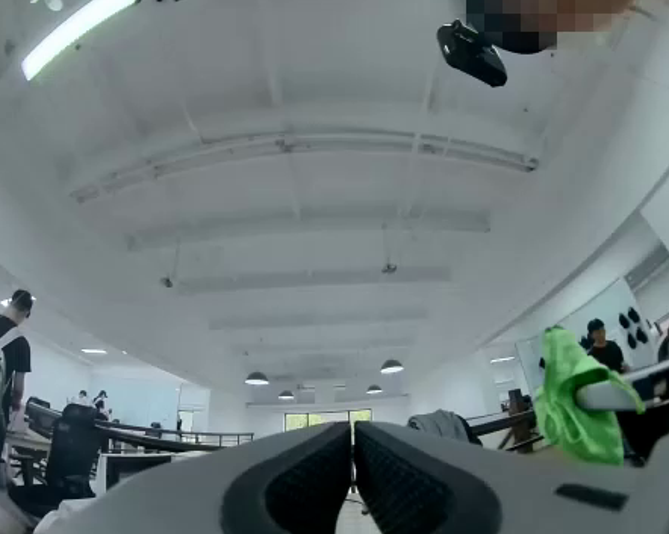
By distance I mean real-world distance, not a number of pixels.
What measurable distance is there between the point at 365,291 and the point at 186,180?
3350 millimetres

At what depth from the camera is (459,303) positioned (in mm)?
4241

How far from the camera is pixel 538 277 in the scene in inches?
95.34

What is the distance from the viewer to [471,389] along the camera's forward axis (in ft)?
11.907

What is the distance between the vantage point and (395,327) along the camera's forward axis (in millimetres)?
5296

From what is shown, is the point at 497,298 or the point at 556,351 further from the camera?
the point at 497,298

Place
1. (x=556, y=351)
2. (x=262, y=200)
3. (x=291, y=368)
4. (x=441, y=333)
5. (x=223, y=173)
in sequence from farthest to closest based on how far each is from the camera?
(x=291, y=368) > (x=441, y=333) > (x=262, y=200) > (x=223, y=173) > (x=556, y=351)

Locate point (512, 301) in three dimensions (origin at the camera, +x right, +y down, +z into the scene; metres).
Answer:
(2.698, 0.444, 2.871)

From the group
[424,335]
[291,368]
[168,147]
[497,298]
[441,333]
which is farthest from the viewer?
[291,368]

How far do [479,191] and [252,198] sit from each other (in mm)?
2911

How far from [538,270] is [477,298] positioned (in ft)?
4.569

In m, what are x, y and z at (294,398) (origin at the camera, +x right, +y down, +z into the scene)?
(-1.298, 4.053, 6.268)

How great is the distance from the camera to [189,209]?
275.1 cm

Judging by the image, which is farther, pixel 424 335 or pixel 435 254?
pixel 424 335

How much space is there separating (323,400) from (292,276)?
452.7 centimetres

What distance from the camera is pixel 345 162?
2.448 metres

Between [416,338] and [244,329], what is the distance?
4436mm

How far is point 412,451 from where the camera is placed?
2.40 inches

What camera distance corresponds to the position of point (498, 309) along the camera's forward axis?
10.330 feet

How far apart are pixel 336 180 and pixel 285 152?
70.6 centimetres

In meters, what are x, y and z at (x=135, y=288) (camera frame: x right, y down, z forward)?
(-3.623, 0.251, 3.429)

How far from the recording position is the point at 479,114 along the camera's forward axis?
1791mm
